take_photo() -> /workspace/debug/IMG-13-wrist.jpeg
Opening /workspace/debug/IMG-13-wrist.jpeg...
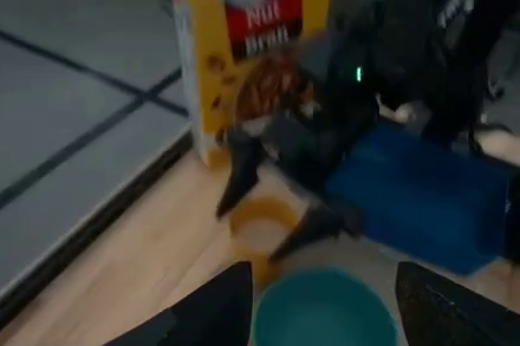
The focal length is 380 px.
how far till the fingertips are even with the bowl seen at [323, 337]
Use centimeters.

About 27.1 cm

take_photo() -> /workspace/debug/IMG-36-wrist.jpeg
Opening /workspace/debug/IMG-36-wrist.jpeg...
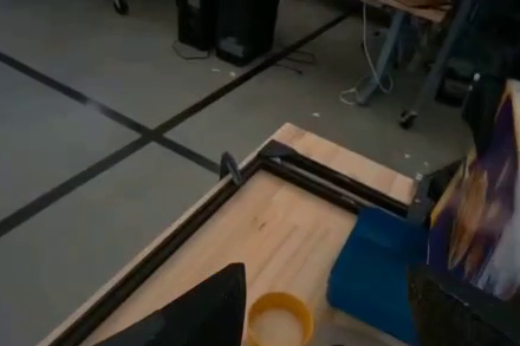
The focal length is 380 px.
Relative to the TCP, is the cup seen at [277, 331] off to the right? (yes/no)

No

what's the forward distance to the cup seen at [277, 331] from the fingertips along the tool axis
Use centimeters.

About 29.5 cm

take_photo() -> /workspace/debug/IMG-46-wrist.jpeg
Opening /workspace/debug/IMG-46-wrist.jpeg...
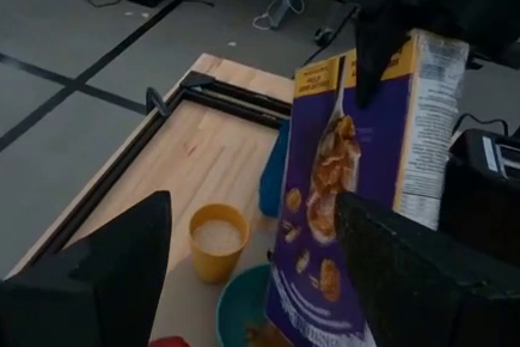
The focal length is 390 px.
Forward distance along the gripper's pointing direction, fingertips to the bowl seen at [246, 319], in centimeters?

About 29.3 cm

